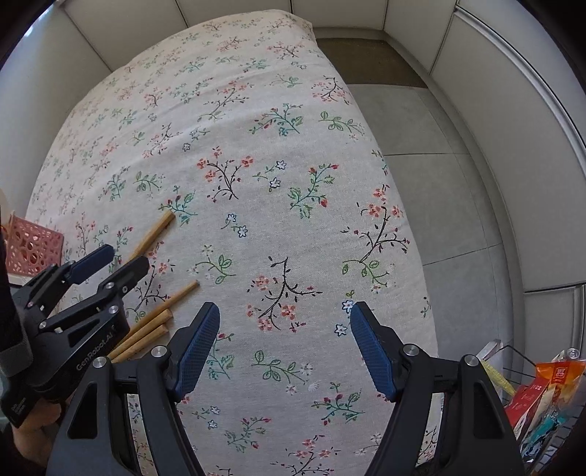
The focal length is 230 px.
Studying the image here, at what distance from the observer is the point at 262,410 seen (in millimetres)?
145

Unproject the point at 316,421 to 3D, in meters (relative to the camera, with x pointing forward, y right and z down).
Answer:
(0.140, 0.024, 0.140)

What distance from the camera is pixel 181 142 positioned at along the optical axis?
0.20 meters

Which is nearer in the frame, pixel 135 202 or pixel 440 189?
pixel 135 202

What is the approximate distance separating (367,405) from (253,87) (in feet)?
1.10

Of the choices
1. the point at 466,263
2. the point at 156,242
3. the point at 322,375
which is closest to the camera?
the point at 322,375

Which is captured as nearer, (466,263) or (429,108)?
(466,263)

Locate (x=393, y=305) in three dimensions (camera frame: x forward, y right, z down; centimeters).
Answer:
(15.1, 8.1, 4.4)

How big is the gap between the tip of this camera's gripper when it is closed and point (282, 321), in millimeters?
34

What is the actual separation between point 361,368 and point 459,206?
0.57 meters

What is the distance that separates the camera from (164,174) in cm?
19.4

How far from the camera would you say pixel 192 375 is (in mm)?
67

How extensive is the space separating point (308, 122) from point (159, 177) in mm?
156

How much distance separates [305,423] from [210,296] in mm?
130

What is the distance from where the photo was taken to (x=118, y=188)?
20.0 centimetres

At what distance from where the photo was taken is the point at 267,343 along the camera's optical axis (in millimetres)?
156

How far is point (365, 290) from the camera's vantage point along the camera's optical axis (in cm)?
15.6

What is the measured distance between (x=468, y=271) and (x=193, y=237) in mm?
616

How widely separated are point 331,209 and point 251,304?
0.10 meters

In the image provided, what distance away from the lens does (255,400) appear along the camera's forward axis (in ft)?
0.48

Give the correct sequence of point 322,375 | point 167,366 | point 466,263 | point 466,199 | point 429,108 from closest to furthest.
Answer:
point 167,366
point 322,375
point 466,263
point 466,199
point 429,108

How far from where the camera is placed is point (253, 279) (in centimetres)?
16.6

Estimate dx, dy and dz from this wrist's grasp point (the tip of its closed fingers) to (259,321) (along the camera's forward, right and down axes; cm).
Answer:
(3.1, -2.1, 1.8)

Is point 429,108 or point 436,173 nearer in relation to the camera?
point 436,173

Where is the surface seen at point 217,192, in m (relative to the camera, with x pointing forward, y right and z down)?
(0.183, -0.059, -0.047)

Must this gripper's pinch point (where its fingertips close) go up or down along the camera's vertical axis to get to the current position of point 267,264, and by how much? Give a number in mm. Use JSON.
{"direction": "up", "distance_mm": 24}

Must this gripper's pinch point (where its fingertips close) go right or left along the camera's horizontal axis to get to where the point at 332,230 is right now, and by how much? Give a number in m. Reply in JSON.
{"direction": "right", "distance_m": 0.034}
